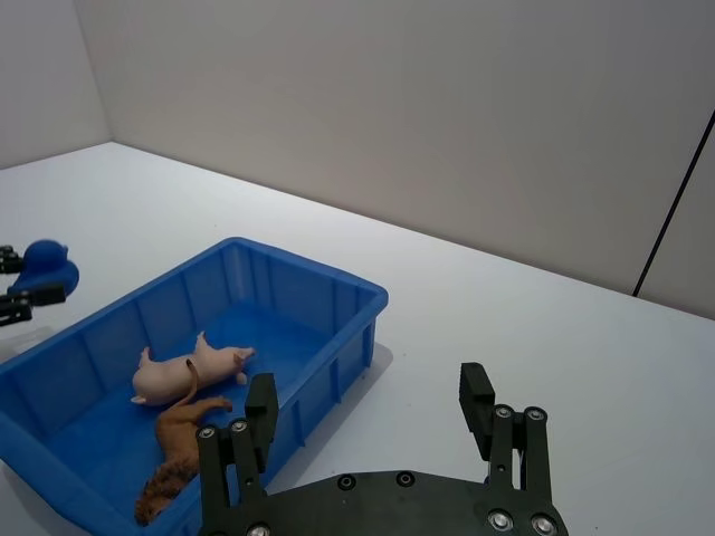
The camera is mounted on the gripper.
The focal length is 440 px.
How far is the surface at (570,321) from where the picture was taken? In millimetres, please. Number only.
442
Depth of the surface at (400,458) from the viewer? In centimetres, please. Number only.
31.3
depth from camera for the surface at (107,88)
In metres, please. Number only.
0.809
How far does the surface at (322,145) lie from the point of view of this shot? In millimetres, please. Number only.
612
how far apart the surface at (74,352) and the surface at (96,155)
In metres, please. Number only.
0.618
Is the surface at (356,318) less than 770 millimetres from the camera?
yes
